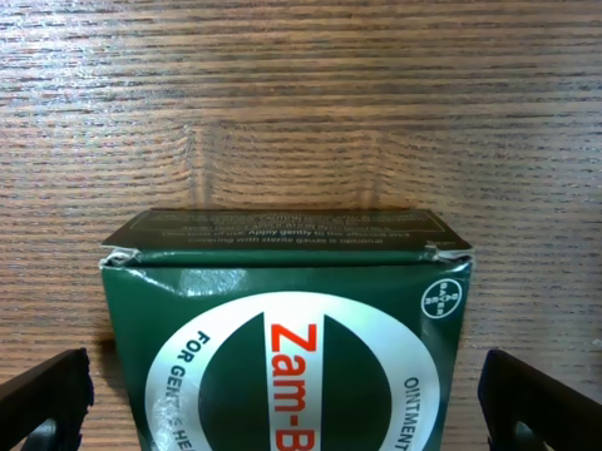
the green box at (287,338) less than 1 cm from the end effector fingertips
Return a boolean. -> false
